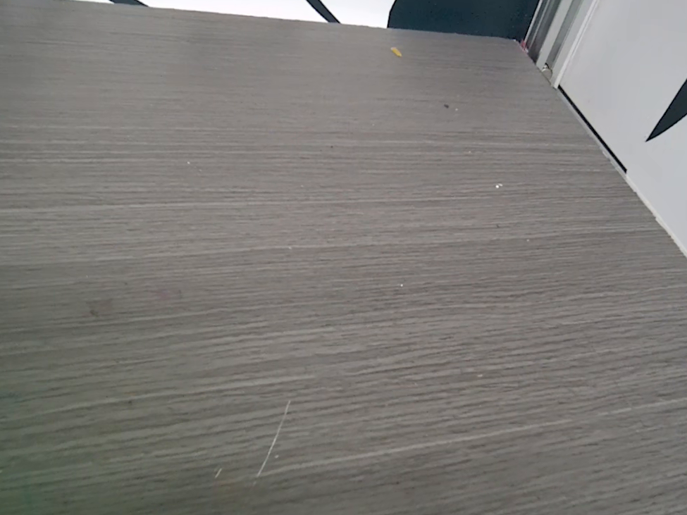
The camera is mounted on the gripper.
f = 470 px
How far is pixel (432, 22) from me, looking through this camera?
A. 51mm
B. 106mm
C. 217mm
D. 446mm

D

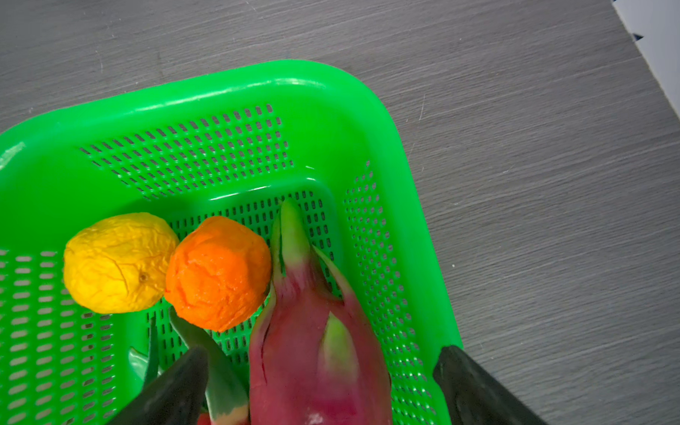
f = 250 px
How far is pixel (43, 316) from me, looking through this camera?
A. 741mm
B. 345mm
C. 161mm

C

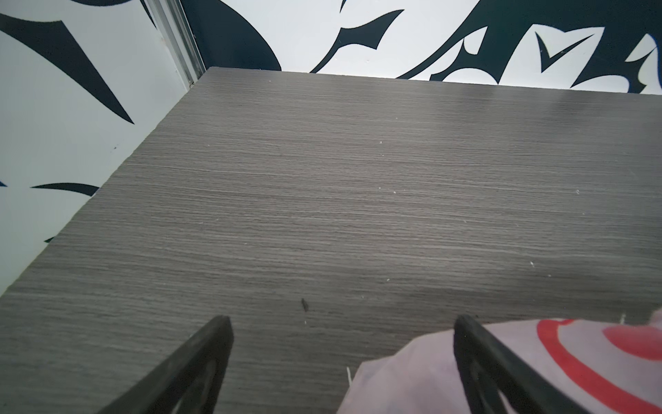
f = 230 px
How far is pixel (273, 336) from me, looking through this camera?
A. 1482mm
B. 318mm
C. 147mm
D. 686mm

C

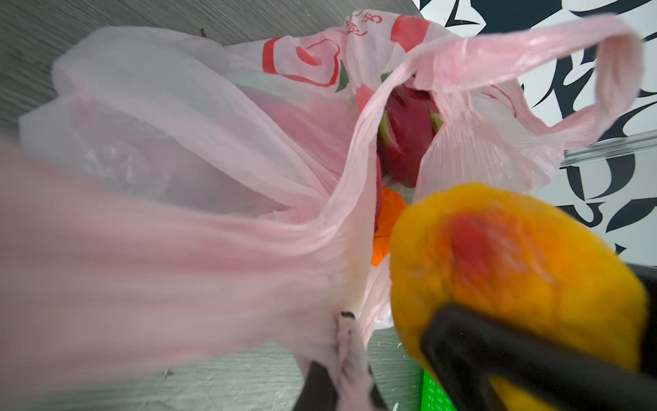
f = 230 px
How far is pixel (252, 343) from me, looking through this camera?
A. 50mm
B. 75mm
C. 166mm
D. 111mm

C

